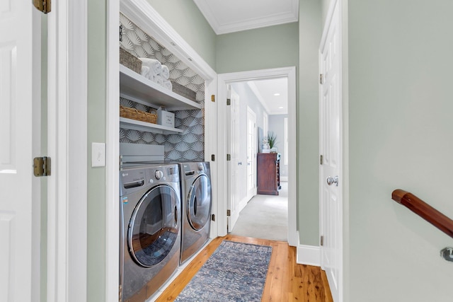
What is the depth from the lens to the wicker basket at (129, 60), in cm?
174.7
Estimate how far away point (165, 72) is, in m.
2.199
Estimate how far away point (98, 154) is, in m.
1.104
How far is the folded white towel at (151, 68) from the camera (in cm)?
203.5
